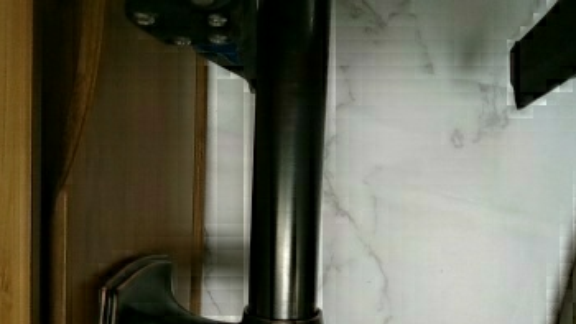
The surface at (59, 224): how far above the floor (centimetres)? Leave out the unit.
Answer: 11.4
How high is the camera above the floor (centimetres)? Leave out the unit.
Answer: 22.7
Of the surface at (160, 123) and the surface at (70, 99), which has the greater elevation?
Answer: surface at (70, 99)
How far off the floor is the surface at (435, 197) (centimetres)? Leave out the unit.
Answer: 0.0
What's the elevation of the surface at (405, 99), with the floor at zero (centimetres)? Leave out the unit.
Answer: 0.0
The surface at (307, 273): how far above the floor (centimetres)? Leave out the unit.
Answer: 7.7
